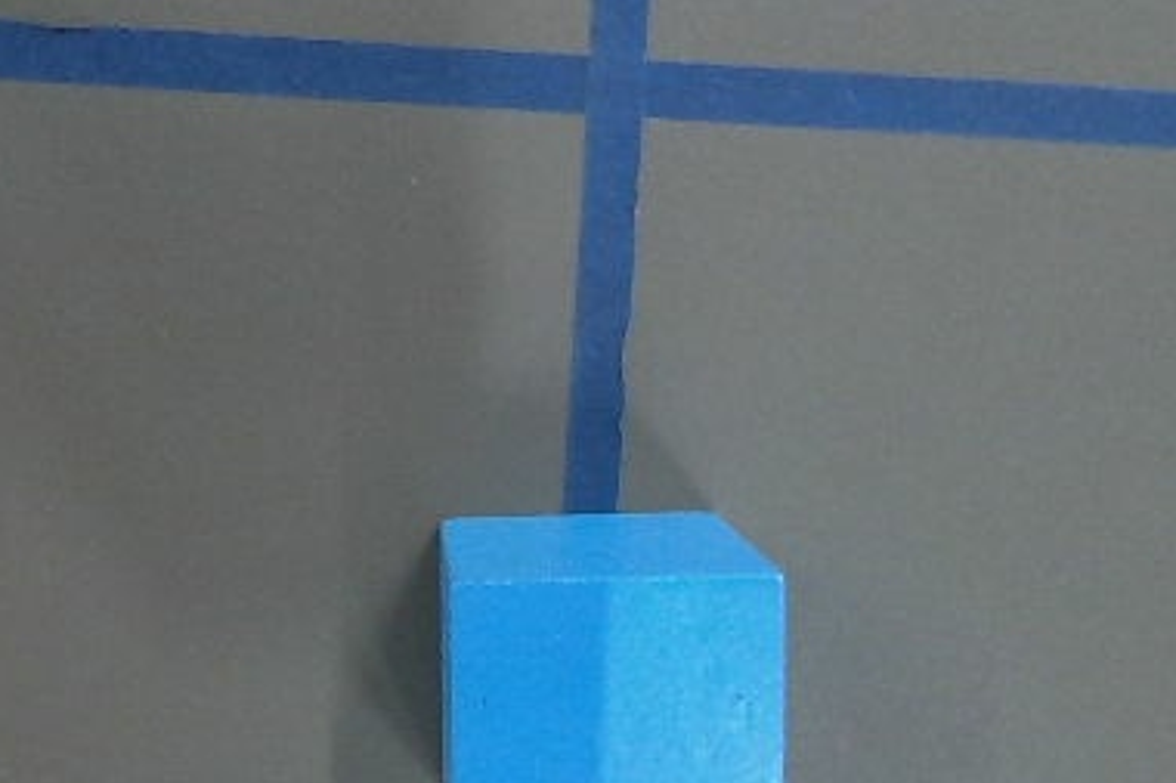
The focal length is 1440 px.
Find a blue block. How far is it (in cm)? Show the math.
Pixel: (611, 639)
Endpoints: (447, 665), (784, 665)
Size in the image = 784 - 447 = 337 px
Physical size ≈ 4.8 cm
Depth = focal length · physical size / size in the image = 1440 · 4.8 / 337 = 20.5 cm
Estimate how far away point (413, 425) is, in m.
0.248
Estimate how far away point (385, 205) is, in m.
0.245
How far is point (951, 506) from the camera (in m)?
0.256
